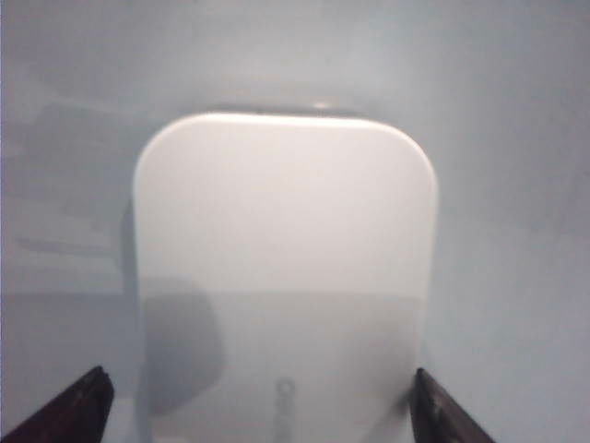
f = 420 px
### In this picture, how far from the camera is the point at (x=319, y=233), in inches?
Somewhere near 3.5 in.

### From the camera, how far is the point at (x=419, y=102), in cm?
It's about 10.7 cm away.

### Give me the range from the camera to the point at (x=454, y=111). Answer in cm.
Maybe 10.9 cm.

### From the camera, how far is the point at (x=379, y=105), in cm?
10.7 cm, roughly.

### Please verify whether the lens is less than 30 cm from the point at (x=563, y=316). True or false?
True.

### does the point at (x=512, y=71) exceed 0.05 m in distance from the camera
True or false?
True.

